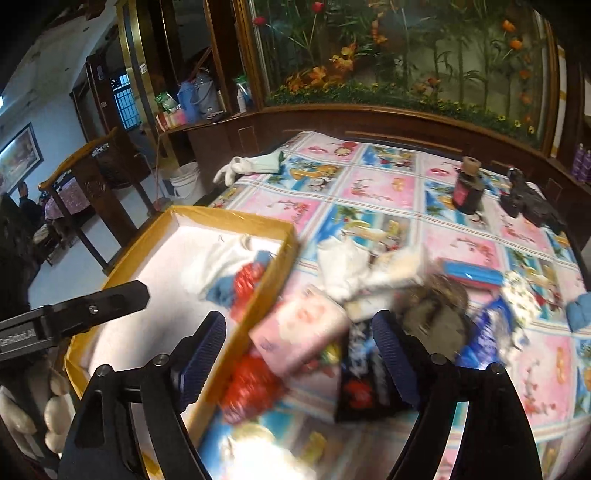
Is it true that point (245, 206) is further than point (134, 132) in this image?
No

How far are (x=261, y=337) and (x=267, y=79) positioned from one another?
147.9 centimetres

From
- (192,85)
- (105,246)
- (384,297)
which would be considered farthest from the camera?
(105,246)

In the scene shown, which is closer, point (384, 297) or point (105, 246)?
point (384, 297)

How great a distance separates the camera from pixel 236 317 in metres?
0.21

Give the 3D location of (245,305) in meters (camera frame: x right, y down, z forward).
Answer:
(-0.052, 0.050, 0.210)

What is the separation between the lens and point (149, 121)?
4.814 ft

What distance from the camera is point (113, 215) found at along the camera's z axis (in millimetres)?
719

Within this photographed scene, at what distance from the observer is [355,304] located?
0.634 ft

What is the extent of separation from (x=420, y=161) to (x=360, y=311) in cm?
41.6

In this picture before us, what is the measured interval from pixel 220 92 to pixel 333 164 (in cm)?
130.2

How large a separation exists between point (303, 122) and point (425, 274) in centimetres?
124.8

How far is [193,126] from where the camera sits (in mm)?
1279

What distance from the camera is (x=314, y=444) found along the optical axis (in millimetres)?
131

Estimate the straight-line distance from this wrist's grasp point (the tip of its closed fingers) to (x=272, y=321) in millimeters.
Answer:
59

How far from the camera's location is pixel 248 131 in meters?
1.28

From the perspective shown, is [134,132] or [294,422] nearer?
[294,422]

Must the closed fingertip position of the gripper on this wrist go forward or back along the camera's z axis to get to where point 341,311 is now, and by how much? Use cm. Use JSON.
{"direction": "forward", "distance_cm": 3.6}

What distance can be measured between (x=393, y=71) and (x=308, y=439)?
4.473 feet

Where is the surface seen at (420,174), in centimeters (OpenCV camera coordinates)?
(24.0, -15.7, 38.7)

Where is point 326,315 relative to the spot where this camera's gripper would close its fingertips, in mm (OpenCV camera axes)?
(19, 10, 36)

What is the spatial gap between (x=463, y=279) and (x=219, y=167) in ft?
5.32

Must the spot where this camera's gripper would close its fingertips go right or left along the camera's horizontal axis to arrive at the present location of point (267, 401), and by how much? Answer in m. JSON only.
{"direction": "left", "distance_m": 0.025}

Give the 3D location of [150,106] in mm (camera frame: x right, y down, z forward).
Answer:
(-1298, -1275, 1345)

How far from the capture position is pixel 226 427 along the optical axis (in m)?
0.14

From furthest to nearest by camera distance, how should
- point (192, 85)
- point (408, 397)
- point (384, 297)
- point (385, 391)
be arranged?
1. point (192, 85)
2. point (384, 297)
3. point (385, 391)
4. point (408, 397)

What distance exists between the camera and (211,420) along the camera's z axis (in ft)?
0.47
